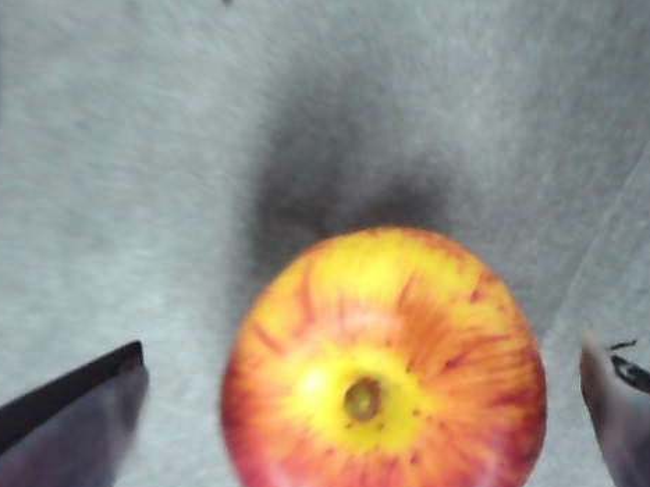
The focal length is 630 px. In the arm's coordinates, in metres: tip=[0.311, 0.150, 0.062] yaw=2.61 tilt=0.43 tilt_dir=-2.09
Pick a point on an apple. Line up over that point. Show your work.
Apple: at (382, 394)
Where the gripper would land: (369, 359)
Error right in the image ≈ 0.002 m
Error up in the image ≈ -0.006 m
Image right, in the arm's axes = (cos(yaw), sin(yaw)) = (cos(2.61), sin(2.61)) = (-0.862, 0.507)
Image up, in the arm's axes = (-sin(yaw), cos(yaw)) = (-0.507, -0.862)
Move = error right × image right + error up × image up = 0.002 × (-0.862, 0.507) + (-0.006) × (-0.507, -0.862) = (0.001, 0.006) m
Target = tip + move = (0.311, 0.150) + (0.001, 0.006) = (0.312, 0.156) m
Length of the move = √(0.001² + 0.006²) = 0.006 m
Already lined up (within 0.02 m)? 0.006 < 0.02, so yes
